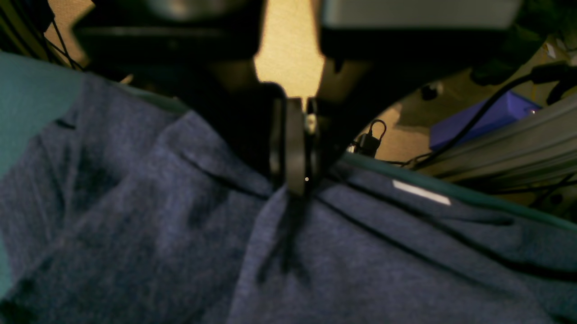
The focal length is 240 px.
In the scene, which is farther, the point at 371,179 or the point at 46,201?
the point at 371,179

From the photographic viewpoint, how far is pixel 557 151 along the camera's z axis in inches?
9.64

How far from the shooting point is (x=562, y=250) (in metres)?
0.147

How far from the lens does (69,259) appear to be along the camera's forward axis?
0.091m

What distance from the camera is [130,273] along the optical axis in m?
0.095

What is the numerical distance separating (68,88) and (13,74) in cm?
3.0

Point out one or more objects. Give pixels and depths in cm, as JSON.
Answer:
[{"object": "small white tag", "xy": [420, 192], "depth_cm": 14.0}]

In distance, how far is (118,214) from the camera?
0.325 feet

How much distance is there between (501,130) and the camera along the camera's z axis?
317 millimetres

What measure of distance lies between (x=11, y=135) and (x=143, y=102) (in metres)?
0.063

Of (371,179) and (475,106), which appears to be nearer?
(371,179)

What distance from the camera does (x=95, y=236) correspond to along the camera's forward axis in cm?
9.4

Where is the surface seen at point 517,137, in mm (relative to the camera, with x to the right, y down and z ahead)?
(276, -29, 294)

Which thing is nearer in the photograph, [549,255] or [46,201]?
[46,201]

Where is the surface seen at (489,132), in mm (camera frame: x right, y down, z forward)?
(273, -41, 333)

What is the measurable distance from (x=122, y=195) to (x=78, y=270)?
0.030 metres

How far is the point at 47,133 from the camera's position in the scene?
103 mm

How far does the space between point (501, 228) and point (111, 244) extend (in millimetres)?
201
